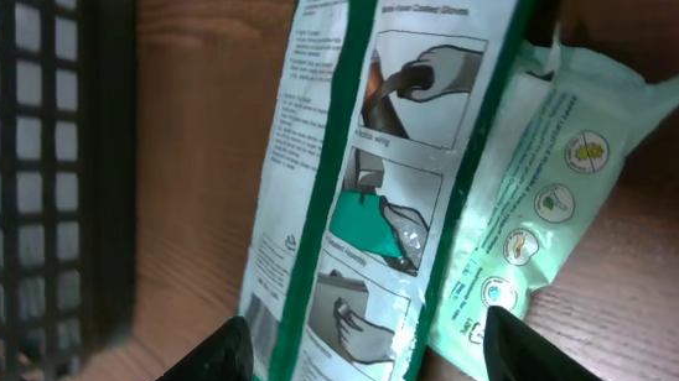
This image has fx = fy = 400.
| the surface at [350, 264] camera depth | 7 in |
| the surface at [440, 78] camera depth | 5 in |
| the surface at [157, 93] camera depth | 13 in |
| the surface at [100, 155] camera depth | 13 in |
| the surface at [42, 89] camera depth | 11 in |
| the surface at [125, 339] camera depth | 14 in |
